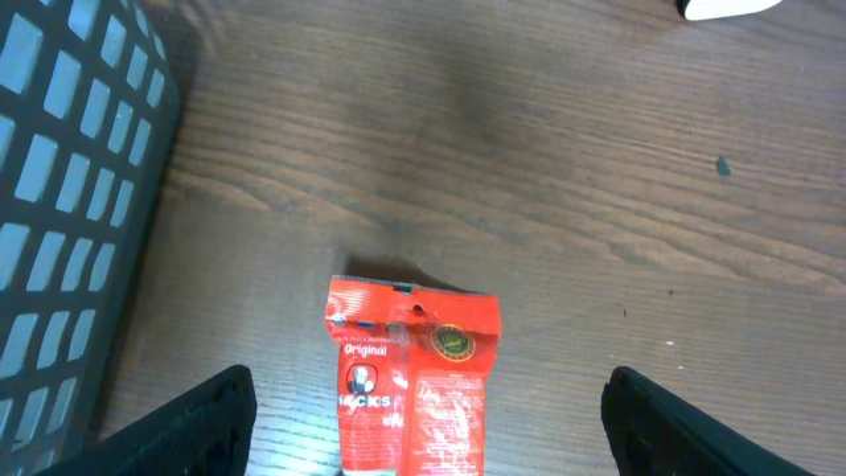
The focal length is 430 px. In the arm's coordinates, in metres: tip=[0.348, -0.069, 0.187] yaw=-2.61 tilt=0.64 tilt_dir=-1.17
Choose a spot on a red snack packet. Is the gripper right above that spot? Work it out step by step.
Red snack packet: at (415, 335)
Spot straight below the gripper: (397, 344)
Error right in the image ≈ 0.011 m
Error up in the image ≈ 0.005 m
Image right, in the arm's axes = (cos(yaw), sin(yaw)) = (cos(-2.61), sin(-2.61)) = (-0.862, -0.507)
Image up, in the arm's axes = (-sin(yaw), cos(yaw)) = (0.507, -0.862)
Move = error right * image right + error up * image up = 0.011 * (-0.862, -0.507) + 0.005 * (0.507, -0.862) = (-0.007, -0.010) m
New position = tip + move = (0.348, -0.069) + (-0.007, -0.010) = (0.341, -0.079) m
Distance to move = sqrt((-0.007)^2 + (-0.010)^2) = 0.012 m
Lined up (within 0.02 m)? 0.012 < 0.02, so yes
